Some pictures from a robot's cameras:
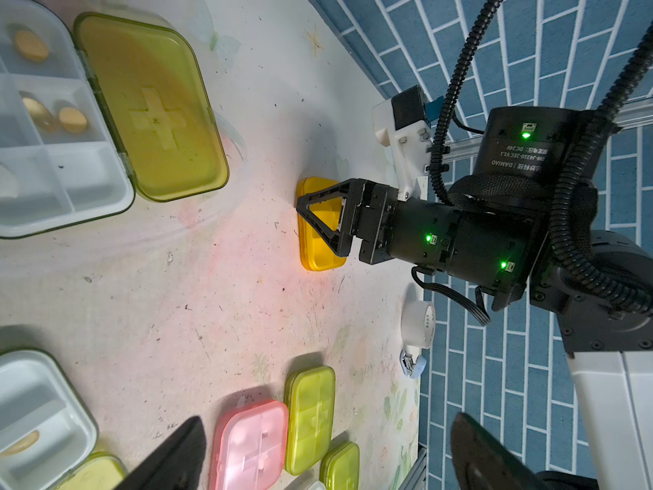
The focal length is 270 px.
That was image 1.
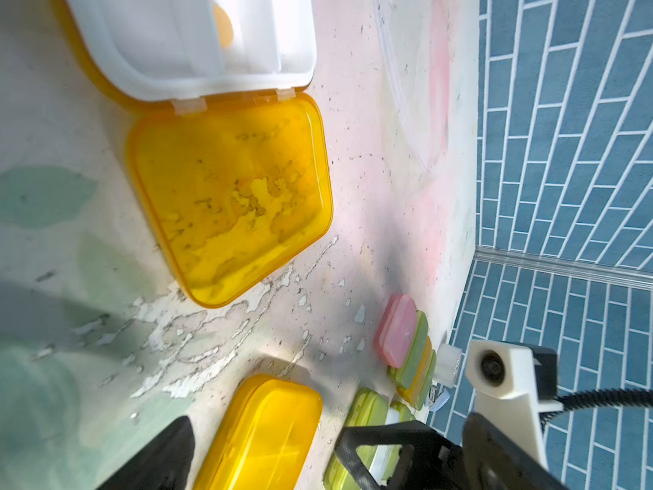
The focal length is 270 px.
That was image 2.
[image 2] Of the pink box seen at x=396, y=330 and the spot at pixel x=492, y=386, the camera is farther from the pink box seen at x=396, y=330.
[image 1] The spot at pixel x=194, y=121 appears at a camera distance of 21.4 cm.
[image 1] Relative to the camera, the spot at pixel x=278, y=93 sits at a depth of 28.7 cm.
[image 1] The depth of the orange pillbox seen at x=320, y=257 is 31.0 cm.
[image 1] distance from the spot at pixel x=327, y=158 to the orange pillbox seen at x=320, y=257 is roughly 12.2 cm
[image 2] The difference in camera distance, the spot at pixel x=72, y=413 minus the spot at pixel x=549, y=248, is -70.5 cm.
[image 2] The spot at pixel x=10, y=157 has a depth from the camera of 7.3 cm.
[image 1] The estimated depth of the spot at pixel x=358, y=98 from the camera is 41.3 cm.
